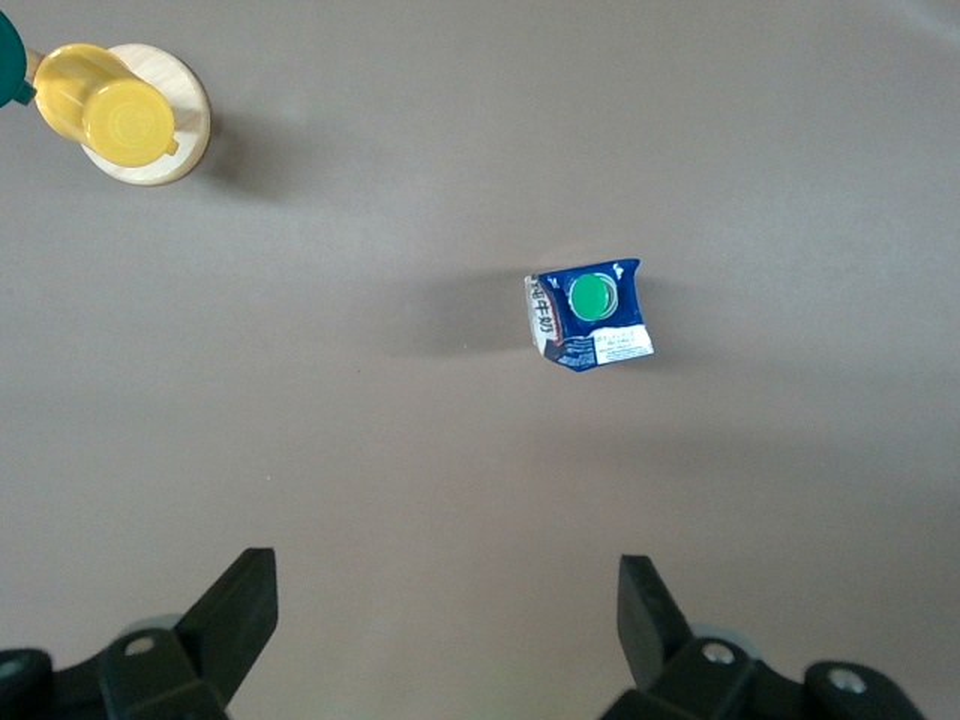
On the wrist cam picture, the green cap at pixel column 591, row 291 is away from where the fingers aim, vertically, by 92 millimeters up.
Ignoring sideways offset, the green cap at pixel column 591, row 291 is ahead of the fingertips along the gripper's pointing direction by 237 millimeters.
To center on the green cap at pixel column 591, row 291, the arm must translate right.
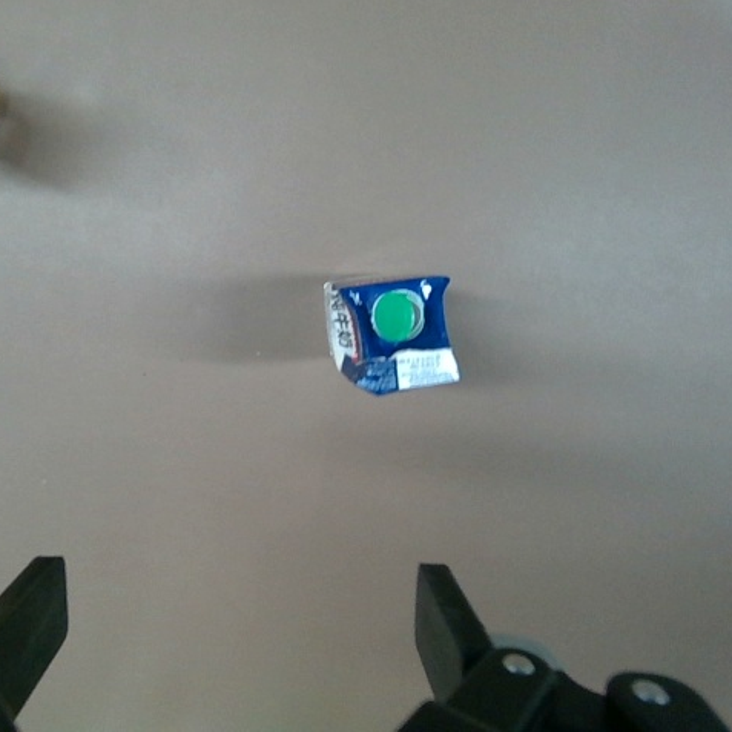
On the wrist cam picture, the green cap at pixel column 399, row 309 is away from where the fingers aim, vertically, by 82 millimeters up.
Ignoring sideways offset, the green cap at pixel column 399, row 309 is ahead of the fingertips along the gripper's pointing direction by 220 millimeters.
To center on the green cap at pixel column 399, row 309, the arm must translate right.
